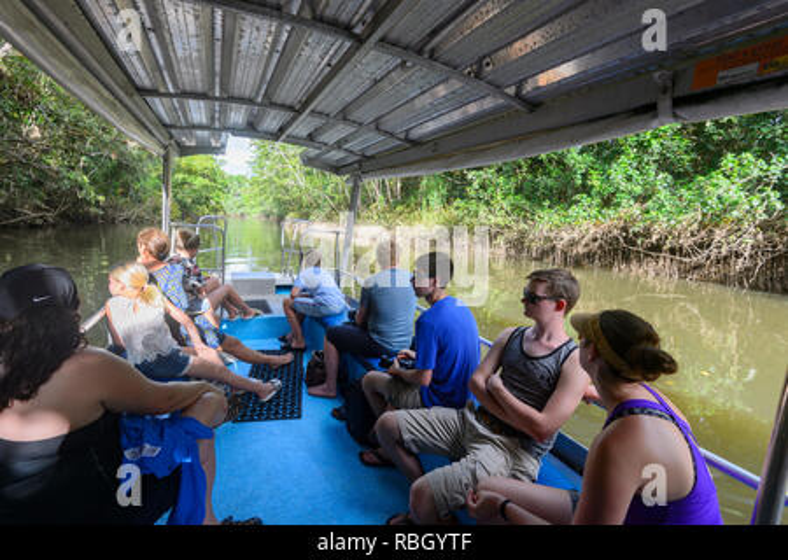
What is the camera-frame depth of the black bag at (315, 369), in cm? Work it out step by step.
Opposite edges: (315, 350), (315, 386)
Real span across the line of sight ~ 32.0 cm
Span in the image = 386 - 350 = 36 px
Focal length ~ 370 px
Depth = focal length * real span / span in the image = 370 * 32.0 / 36 = 328.9 cm
